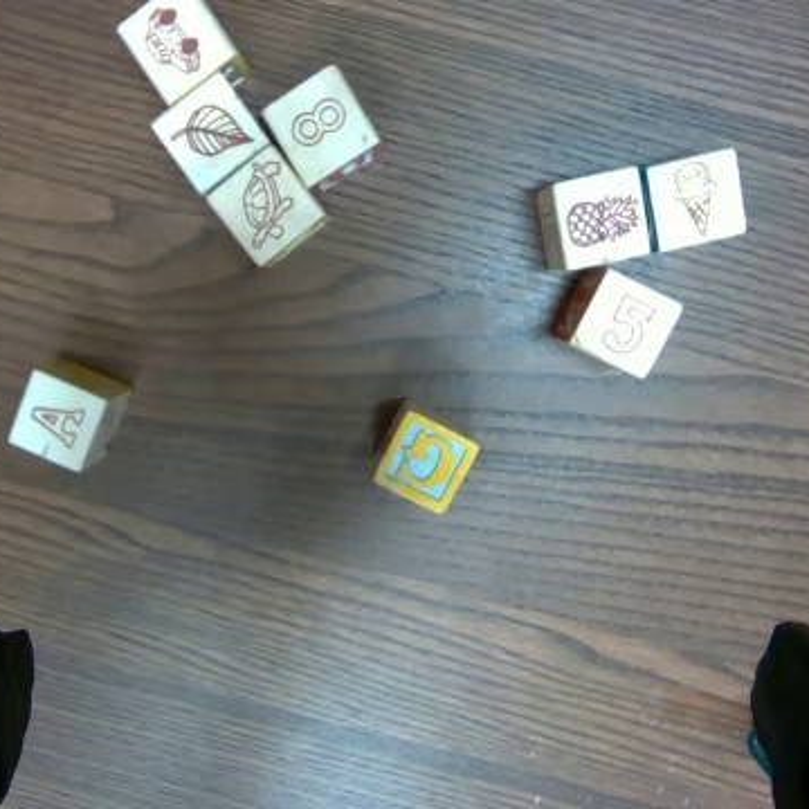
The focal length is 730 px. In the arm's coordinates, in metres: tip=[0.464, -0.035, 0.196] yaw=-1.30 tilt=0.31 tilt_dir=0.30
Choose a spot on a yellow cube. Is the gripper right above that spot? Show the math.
Yellow cube: at (430, 452)
Spot straight below the gripper: (366, 416)
Gap right in the image ≈ 0.023 m
Gap up in the image ≈ -0.008 m
Image right, in the arm's axes = (cos(yaw), sin(yaw)) = (cos(-1.30), sin(-1.30)) = (0.267, -0.964)
Image up, in the arm's axes = (-sin(yaw), cos(yaw)) = (0.964, 0.267)
Move = gap right × image right + gap up × image up = 0.023 × (0.267, -0.964) + (-0.008) × (0.964, 0.267) = (-0.002, -0.024) m
Target = tip + move = (0.464, -0.035) + (-0.002, -0.024) = (0.462, -0.059) m
Length of the move = √((-0.002)² + (-0.024)²) = 0.024 m
Lined up (within 0.02 m)? 0.024 ≥ 0.02, so no
